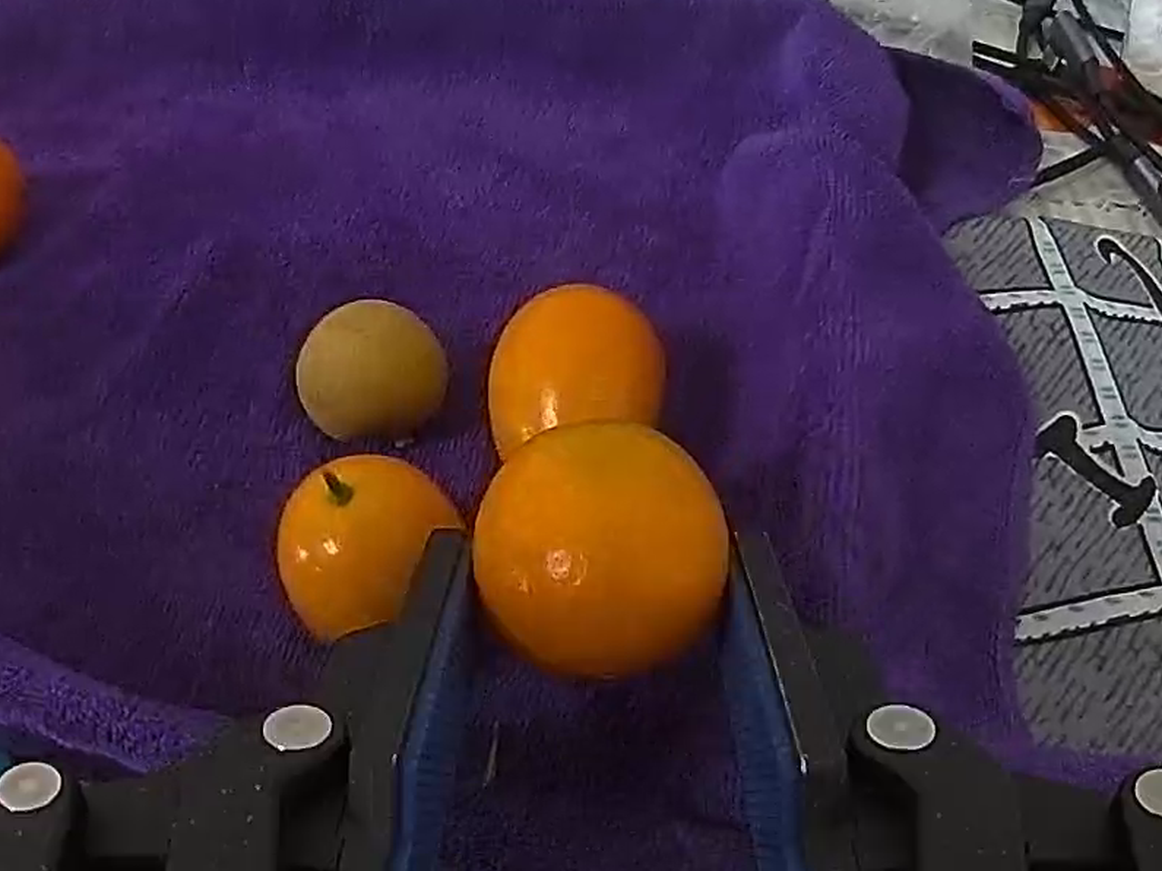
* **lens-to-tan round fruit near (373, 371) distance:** 155 millimetres
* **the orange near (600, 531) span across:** 31 millimetres
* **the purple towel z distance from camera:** 156 millimetres
